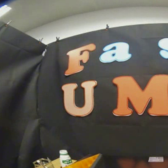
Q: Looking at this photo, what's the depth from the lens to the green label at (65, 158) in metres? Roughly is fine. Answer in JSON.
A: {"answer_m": 0.50}
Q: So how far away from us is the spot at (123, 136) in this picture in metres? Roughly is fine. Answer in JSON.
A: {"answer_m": 0.71}
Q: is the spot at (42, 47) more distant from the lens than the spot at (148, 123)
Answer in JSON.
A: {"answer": true}
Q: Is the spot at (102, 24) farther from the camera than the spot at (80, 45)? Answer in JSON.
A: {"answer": true}
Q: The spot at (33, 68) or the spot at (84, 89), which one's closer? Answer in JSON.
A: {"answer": "spot at (84, 89)"}
